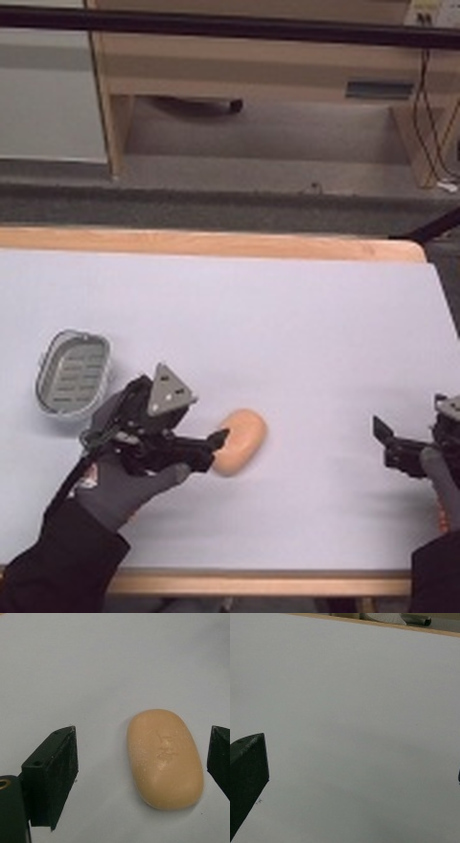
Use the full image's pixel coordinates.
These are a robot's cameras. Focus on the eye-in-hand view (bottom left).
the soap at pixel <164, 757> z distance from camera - 165 mm
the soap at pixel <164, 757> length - 90 mm
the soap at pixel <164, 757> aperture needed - 56 mm
